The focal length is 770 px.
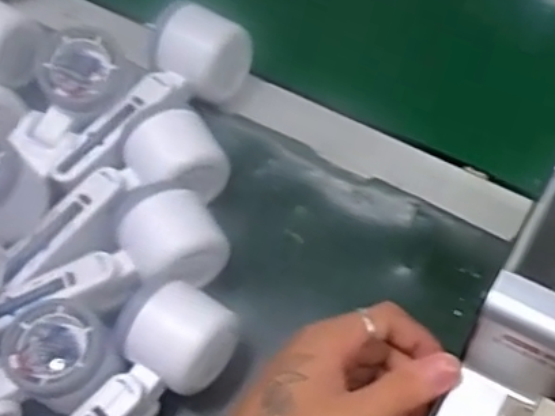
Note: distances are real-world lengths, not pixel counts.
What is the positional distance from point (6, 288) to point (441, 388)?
0.878 ft

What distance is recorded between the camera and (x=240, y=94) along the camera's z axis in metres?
0.58

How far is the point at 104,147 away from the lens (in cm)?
52.6

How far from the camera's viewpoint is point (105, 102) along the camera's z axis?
540mm

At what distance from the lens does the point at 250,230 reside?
0.55 metres

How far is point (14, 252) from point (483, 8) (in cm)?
100.7

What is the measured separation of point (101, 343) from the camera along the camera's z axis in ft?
1.45

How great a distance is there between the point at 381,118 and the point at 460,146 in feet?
0.48

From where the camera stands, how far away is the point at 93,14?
65.4 cm

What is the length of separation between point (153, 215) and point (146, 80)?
0.12 m

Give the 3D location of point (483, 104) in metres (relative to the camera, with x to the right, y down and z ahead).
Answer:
(0.359, -0.174, 1.323)

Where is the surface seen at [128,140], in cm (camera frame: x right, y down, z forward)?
(-9.3, -4.0, 52.1)

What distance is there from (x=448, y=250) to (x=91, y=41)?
276 millimetres

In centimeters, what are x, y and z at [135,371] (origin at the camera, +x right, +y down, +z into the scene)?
(-8.0, 9.6, 44.3)

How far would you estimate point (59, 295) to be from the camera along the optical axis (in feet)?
1.53

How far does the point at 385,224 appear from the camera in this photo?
521 millimetres

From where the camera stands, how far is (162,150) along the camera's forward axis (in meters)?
0.51

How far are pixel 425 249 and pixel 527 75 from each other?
2.718 ft
